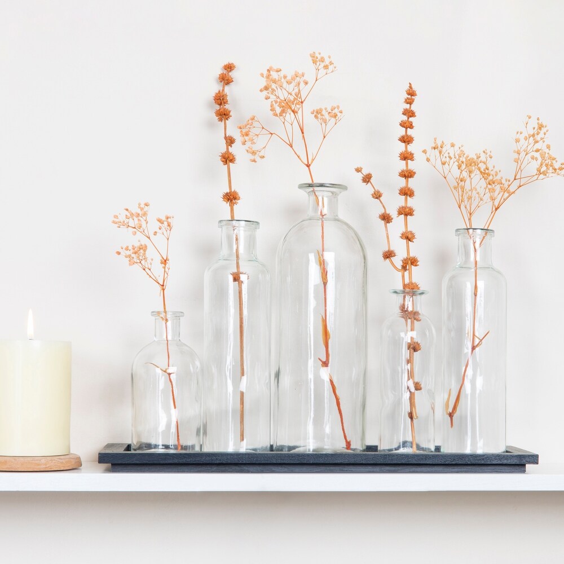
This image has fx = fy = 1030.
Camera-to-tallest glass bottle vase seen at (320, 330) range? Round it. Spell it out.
ninety-six centimetres
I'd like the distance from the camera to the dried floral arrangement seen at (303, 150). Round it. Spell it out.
one hundred seven centimetres
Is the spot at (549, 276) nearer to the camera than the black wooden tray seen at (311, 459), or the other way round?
the black wooden tray seen at (311, 459)
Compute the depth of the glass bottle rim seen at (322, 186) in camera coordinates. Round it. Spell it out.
ninety-eight centimetres
